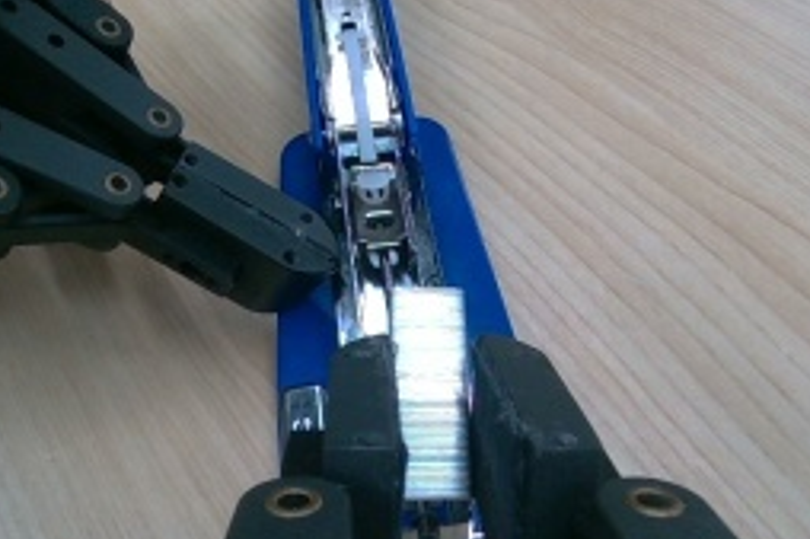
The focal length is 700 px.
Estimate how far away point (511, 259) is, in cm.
18.5
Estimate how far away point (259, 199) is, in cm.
14.6
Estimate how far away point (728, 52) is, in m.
0.22
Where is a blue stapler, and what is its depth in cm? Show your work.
Pixel: (371, 167)
Edges: (308, 301), (502, 305)
Span in the image = √((502 − 308)² + (305 − 301)²) = 194 px
Actual span ≈ 4.6 cm
Distance = focal length × actual span / span in the image = 700 × 4.6 / 194 = 16.6 cm
